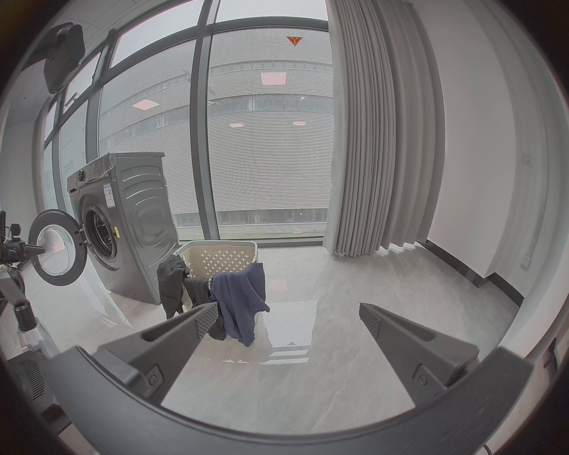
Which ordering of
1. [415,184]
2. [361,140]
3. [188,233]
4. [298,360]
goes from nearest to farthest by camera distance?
[298,360] < [361,140] < [415,184] < [188,233]

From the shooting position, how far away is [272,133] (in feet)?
3.52

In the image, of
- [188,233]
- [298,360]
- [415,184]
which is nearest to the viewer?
[298,360]

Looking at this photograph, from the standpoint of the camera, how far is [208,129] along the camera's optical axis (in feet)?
3.37

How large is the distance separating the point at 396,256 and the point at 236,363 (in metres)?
1.40

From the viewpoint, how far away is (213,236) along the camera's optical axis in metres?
1.26

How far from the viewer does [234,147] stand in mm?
1100

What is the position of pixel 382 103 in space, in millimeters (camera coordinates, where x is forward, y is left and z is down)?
(772, -670, -855)

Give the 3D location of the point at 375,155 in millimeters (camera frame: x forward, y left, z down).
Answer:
(918, -623, -497)

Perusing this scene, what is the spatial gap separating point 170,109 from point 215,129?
466mm

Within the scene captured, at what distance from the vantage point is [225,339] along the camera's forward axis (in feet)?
1.86

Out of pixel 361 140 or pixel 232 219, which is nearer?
pixel 361 140

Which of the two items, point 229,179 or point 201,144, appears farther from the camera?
point 229,179

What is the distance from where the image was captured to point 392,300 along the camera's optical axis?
0.73m

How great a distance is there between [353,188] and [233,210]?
0.98m

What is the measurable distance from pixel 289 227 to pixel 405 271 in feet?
3.37

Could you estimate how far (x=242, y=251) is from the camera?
2.365ft

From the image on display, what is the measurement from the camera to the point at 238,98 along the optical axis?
941 millimetres

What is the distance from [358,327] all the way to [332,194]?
85.3 cm

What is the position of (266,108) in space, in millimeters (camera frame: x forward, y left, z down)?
(987, 148, -903)

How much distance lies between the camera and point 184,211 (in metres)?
1.24

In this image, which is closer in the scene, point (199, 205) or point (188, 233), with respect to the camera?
point (199, 205)

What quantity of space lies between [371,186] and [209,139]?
1.30 m
